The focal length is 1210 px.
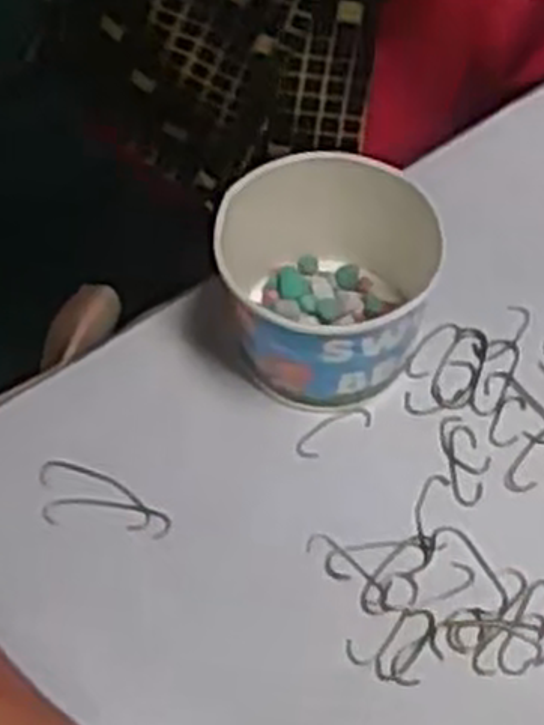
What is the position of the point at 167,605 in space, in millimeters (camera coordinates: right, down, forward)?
(-42, 99, 489)

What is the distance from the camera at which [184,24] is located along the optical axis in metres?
0.743

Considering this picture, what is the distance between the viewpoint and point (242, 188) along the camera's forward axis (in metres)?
0.514

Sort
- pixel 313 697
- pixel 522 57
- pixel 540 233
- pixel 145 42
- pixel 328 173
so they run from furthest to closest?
pixel 522 57 > pixel 145 42 > pixel 540 233 > pixel 328 173 > pixel 313 697

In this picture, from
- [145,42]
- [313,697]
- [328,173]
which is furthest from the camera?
[145,42]

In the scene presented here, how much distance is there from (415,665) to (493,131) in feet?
1.011

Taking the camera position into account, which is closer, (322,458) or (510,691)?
(510,691)

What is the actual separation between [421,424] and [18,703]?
0.834ft

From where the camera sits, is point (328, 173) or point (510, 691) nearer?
point (510, 691)

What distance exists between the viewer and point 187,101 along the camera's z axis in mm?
775

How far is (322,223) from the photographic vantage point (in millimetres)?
545

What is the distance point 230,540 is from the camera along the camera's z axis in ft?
1.668

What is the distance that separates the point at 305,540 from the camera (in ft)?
1.658

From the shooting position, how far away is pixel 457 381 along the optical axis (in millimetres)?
551

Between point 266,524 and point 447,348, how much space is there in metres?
0.123

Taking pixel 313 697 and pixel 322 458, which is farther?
pixel 322 458

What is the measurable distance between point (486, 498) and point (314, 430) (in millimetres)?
82

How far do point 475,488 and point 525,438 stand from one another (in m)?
0.035

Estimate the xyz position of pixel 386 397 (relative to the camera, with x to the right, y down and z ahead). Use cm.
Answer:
(5.2, 1.6, 54.5)

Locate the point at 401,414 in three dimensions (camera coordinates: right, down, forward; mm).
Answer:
(59, 23, 542)

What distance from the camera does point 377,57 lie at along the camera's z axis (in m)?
0.762

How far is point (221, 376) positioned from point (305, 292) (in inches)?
2.17

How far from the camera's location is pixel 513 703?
0.463m
